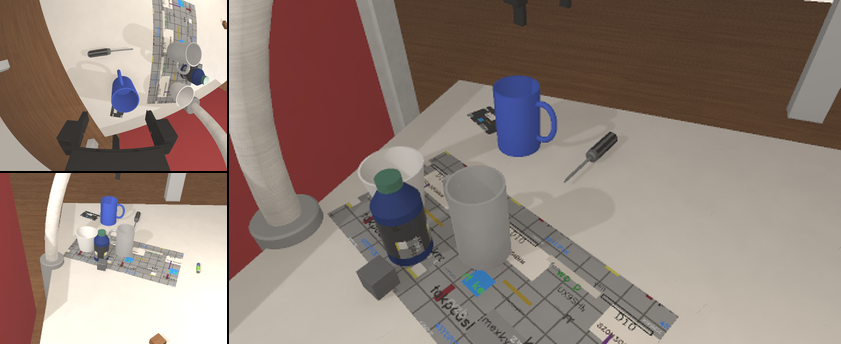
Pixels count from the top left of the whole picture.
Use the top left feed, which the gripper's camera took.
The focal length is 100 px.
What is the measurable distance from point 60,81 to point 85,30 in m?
1.212

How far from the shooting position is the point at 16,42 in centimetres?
107.8

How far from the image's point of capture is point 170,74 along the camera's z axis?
0.353 meters

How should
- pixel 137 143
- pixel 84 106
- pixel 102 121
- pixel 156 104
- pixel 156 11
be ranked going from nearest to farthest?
pixel 156 11
pixel 156 104
pixel 102 121
pixel 137 143
pixel 84 106

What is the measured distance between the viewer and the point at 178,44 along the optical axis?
254 millimetres

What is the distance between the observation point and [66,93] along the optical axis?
1380mm

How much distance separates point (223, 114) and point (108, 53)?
34.01 inches

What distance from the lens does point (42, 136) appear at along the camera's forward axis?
181.2 centimetres

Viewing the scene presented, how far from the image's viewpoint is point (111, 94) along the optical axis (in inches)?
15.21

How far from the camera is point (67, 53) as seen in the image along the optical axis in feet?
1.094

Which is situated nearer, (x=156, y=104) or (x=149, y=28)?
(x=149, y=28)

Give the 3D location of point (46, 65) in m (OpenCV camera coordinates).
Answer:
(-0.985, -0.292, 1.234)

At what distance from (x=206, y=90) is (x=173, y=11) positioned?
0.418 m

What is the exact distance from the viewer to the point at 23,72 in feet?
4.165

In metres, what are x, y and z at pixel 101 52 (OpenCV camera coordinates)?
(-0.039, -0.104, 0.312)

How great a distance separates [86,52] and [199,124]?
2.597ft

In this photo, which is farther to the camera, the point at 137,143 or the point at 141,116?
the point at 137,143
